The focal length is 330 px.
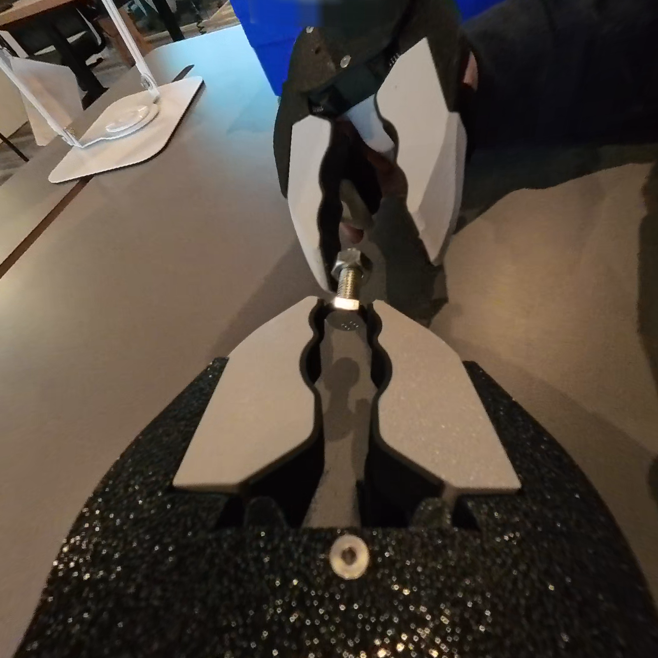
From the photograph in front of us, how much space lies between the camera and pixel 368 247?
0.225m

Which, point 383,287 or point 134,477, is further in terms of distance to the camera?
point 383,287

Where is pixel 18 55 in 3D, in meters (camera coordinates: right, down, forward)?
(-2.134, -1.898, 2.409)

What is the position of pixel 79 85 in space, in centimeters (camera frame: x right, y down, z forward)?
(-151.5, -149.5, 211.5)

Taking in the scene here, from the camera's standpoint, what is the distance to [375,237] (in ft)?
0.748

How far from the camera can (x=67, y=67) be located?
202.0 cm

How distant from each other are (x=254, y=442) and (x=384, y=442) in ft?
0.091

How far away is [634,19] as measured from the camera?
0.162m

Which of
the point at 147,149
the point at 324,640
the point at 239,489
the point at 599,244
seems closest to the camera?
the point at 324,640

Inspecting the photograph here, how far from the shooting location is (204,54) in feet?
1.892

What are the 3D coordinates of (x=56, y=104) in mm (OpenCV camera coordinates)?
(-1637, -1363, 2100)

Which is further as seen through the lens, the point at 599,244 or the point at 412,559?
the point at 599,244

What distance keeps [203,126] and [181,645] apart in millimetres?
486

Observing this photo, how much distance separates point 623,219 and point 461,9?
0.762ft

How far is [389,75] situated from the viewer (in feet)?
0.471

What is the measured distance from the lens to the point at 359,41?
0.152 m

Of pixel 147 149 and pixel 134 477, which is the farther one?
pixel 147 149

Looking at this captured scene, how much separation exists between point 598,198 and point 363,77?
15.8 cm

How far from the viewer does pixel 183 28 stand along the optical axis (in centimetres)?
390.2

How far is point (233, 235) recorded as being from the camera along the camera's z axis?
0.896 ft

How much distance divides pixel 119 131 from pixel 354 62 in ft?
1.411

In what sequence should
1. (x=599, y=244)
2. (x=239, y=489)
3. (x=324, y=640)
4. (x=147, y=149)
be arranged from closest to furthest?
(x=324, y=640), (x=239, y=489), (x=599, y=244), (x=147, y=149)
